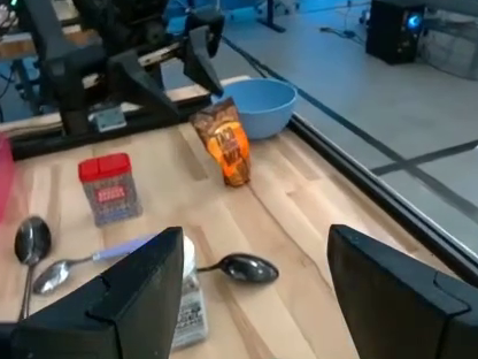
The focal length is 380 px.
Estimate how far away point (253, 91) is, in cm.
71.3
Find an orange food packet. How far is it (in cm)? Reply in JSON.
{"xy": [216, 123], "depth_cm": 52.5}
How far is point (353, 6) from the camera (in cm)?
491.0
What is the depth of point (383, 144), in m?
2.291
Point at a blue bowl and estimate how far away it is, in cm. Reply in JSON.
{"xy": [266, 97], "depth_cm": 70.8}
